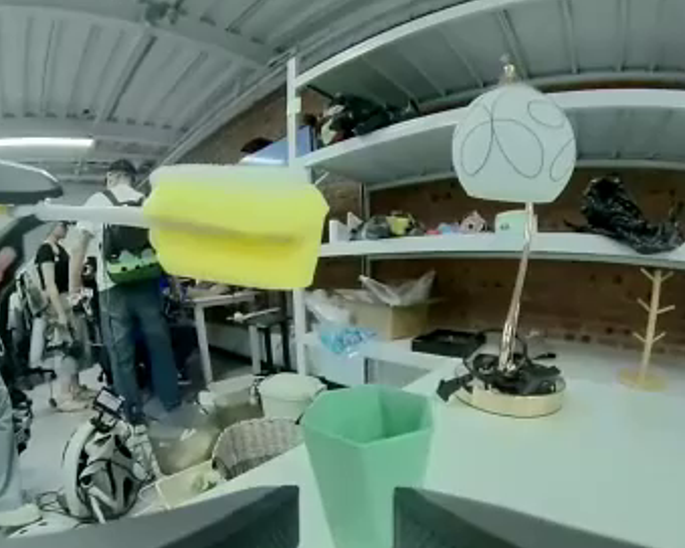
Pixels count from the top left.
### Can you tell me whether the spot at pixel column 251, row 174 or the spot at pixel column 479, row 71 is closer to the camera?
the spot at pixel column 251, row 174

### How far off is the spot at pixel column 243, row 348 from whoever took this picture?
285.1 centimetres

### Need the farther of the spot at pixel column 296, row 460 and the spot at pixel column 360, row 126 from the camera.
the spot at pixel column 360, row 126

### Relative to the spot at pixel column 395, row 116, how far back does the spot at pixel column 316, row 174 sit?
49.5 centimetres

